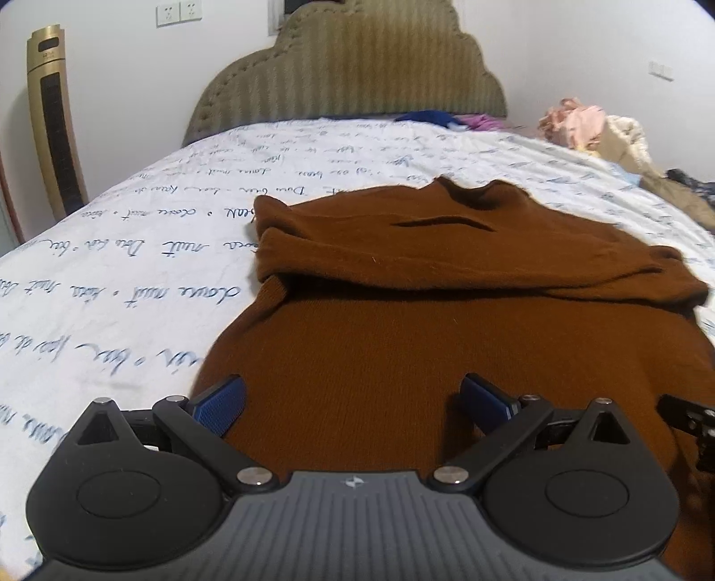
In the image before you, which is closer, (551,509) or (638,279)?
(551,509)

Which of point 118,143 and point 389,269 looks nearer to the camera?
point 389,269

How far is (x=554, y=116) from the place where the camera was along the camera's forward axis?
0.984 m

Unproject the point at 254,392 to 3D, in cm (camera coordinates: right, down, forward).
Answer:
(-4.8, 4.6, 15.2)

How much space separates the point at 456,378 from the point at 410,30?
176.8cm

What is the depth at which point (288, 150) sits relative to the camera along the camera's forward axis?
1.695ft

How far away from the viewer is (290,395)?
15.3 centimetres

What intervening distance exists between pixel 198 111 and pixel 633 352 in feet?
4.333

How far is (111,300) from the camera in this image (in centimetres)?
20.6

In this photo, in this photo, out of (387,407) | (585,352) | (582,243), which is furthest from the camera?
(582,243)

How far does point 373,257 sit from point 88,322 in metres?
0.215

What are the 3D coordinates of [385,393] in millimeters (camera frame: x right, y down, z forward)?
(15, 47, 156)

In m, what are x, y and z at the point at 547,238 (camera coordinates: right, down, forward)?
(0.198, -0.060, 0.294)

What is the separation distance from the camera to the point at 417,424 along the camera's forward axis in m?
0.143

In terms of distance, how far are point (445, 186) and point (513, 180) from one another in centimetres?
18.1

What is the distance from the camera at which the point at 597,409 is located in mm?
75

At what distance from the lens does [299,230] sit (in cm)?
25.5

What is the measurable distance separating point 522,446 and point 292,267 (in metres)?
0.170

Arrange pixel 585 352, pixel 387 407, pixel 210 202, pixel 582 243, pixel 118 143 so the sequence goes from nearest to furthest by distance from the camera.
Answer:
pixel 387 407
pixel 585 352
pixel 582 243
pixel 210 202
pixel 118 143

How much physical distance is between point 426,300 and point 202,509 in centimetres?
18.8

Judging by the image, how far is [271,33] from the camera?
3.222 ft

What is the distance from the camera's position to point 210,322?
0.195 m

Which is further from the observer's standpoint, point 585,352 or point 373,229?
point 373,229
